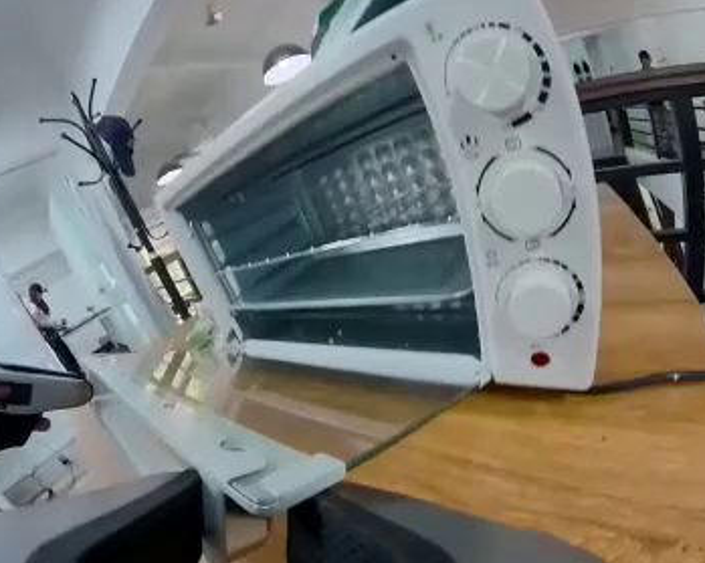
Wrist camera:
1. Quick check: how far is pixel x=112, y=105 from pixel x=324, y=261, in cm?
222.6cm
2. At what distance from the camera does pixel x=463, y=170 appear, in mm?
181mm
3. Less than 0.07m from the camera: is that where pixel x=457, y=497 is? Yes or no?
No
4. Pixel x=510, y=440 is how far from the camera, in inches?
7.9in
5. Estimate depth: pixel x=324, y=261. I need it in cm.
52.3cm
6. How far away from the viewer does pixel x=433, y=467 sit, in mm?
196mm
